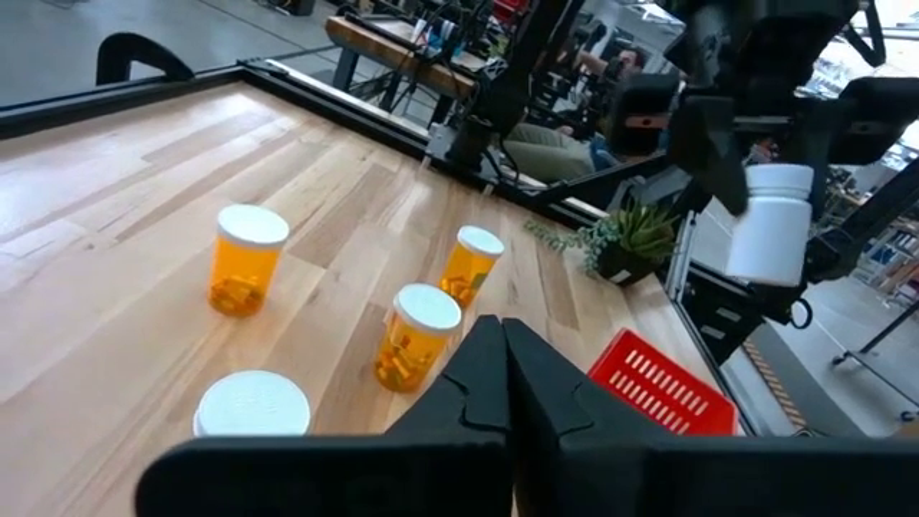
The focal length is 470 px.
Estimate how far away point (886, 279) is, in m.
4.057
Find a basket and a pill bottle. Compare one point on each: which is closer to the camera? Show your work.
Basket: at (633, 371), depth ~ 39.1 cm
Pill bottle: at (425, 316), depth ~ 30.6 cm
Compare the depths: 30.6 < 39.1
Answer: pill bottle
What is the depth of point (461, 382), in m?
0.072
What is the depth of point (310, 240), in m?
0.444
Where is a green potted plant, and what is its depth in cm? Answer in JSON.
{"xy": [626, 241], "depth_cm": 61.0}
